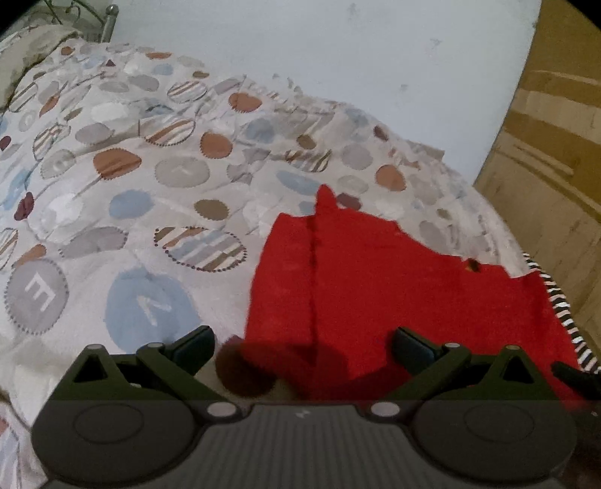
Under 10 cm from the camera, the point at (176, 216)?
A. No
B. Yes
A. No
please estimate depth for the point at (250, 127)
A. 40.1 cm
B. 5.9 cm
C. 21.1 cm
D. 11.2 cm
A. 40.1 cm
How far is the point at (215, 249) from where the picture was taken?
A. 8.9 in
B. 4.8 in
A. 8.9 in
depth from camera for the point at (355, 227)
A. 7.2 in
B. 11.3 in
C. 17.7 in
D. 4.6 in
B. 11.3 in
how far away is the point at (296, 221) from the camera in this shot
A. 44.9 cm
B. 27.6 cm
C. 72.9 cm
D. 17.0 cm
B. 27.6 cm
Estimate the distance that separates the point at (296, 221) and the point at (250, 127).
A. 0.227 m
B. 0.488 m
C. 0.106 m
A. 0.227 m
